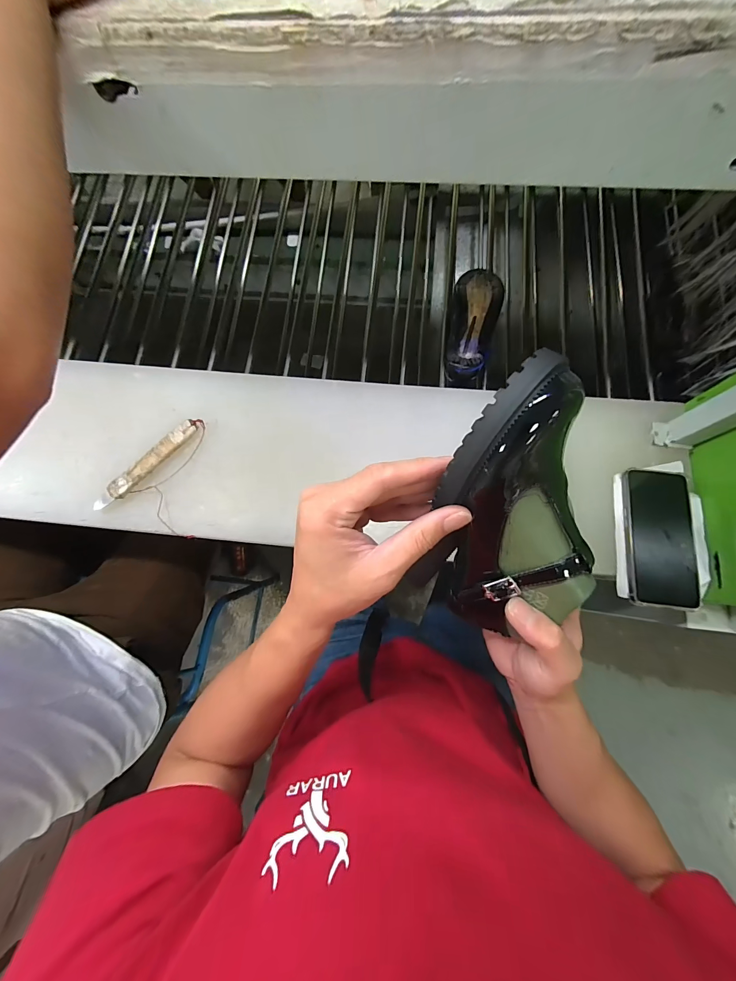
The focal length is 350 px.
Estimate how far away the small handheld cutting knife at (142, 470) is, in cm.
47.9
